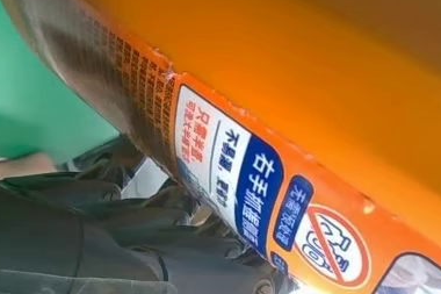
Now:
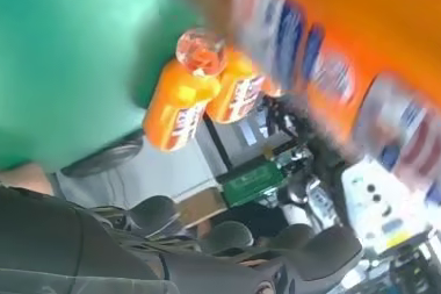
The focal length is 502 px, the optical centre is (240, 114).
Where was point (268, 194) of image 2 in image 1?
hidden
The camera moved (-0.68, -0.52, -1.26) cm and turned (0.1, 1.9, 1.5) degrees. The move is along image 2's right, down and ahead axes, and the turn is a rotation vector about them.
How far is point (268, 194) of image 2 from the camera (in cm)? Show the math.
Same point in image 1: hidden, so can't triangulate
Depth by eye ≈ 184.6 cm
